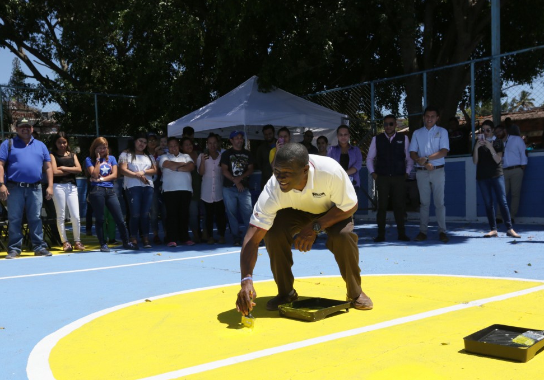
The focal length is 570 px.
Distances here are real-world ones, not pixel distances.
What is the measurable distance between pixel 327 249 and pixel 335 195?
4.53 metres

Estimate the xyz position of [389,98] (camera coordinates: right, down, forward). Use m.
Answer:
(2.82, -2.20, 13.68)

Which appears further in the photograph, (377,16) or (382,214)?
(377,16)

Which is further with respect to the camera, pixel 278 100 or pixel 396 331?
pixel 278 100

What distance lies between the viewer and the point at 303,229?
4.74 m

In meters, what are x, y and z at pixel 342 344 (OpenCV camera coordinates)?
(0.49, 1.08, 3.99)

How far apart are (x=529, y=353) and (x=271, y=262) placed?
2.34 metres

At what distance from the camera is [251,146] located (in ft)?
59.5

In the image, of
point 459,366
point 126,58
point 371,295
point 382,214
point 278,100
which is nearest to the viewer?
point 459,366

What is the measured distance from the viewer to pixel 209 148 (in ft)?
34.6

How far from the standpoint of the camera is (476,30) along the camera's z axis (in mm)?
17052

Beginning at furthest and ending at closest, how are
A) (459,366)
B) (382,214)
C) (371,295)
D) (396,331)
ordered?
(382,214) > (371,295) > (396,331) > (459,366)

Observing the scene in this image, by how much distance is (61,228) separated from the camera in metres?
9.97

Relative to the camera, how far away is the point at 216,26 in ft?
51.5

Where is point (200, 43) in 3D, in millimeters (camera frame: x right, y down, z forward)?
(-1902, -3909, 15257)

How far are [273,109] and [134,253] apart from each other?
5.29 m

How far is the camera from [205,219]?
1081cm

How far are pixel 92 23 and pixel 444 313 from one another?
16.3 m

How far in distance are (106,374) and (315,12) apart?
43.1 ft

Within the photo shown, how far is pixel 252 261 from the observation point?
14.8 feet

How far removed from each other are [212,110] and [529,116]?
719cm

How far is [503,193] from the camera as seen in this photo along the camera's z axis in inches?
395

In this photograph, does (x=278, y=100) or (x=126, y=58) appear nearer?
(x=278, y=100)
